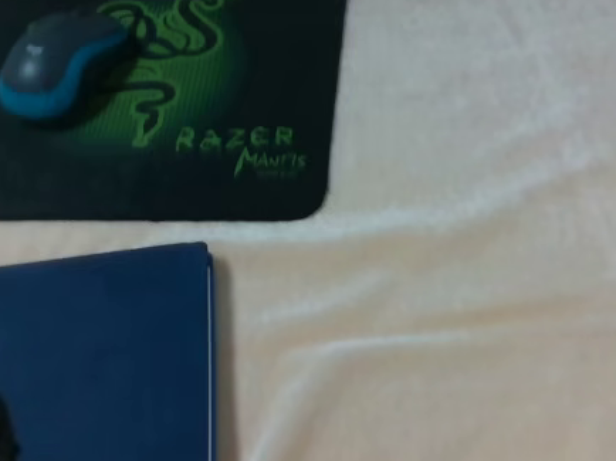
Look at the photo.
Give the pixel coordinates of a mouse. (61, 61)
